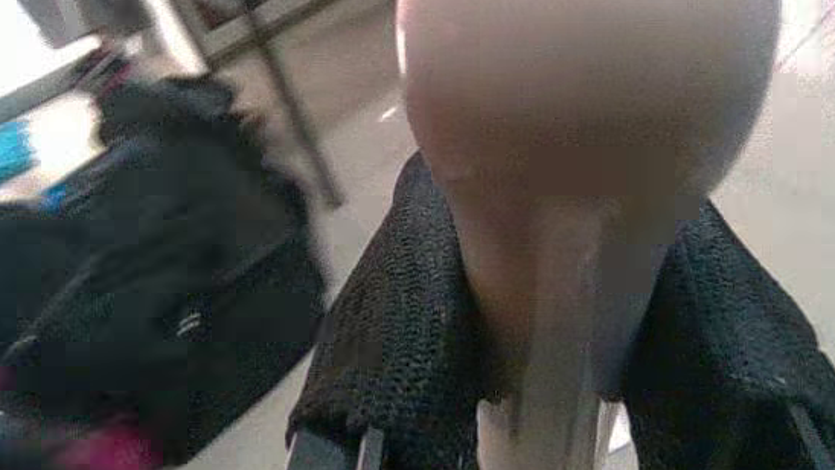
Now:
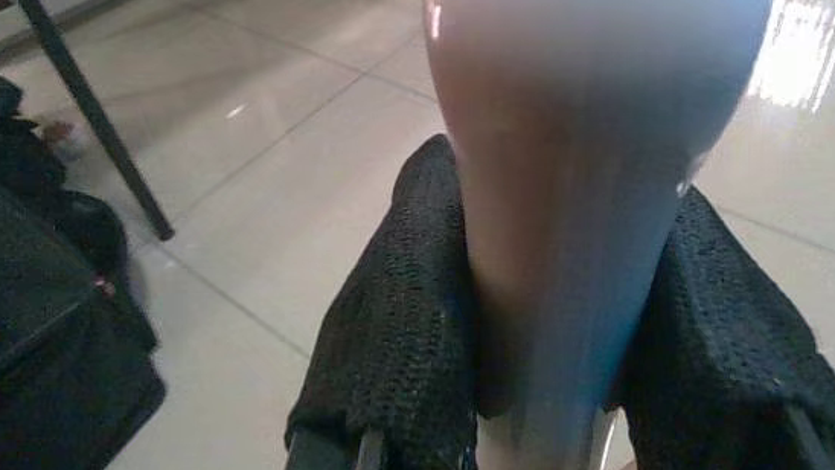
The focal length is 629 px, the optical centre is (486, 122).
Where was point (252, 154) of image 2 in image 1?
[404, 143]
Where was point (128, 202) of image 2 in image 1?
[308, 176]
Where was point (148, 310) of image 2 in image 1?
[323, 261]
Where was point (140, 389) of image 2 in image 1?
[318, 316]
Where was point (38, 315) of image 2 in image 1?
[254, 247]
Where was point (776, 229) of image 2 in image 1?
out of view
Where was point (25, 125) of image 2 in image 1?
[238, 115]
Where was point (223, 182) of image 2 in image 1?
[380, 165]
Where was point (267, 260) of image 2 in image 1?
hidden
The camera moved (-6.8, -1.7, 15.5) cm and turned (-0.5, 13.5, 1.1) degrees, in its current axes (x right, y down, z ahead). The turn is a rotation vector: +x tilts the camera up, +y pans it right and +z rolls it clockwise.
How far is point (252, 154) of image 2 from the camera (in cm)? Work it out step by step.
Match in image 1: (404, 143)
Lens distortion: small
Corrected for the turn = (404, 143) rotated by (0.5, -13.5, -1.1) degrees = (246, 142)
Shift in y = 142 - 154 = -12 px
Pixels from centre = 142 - 122 = 20 px
Depth = (focal length * move down - pixels from centre * move ahead) / shift = (629 * (-1.7) - 20 * 15.5) / (-12) = (-1069.3 - 310) / (-12) = -1379.3 / (-12) = 114.9 cm
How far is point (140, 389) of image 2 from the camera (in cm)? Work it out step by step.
Match in image 1: (318, 316)
Lens distortion: small
Corrected for the turn = (318, 316) rotated by (0.5, -13.5, -1.1) degrees = (150, 334)
Shift in y = 334 - 389 = -55 px
Pixels from centre = 334 - 122 = 212 px
Depth = (focal length * move down - pixels from centre * move ahead) / shift = (629 * (-1.7) - 212 * 15.5) / (-55) = (-1069.3 - 3286) / (-55) = -4355.3 / (-55) = 79.2 cm
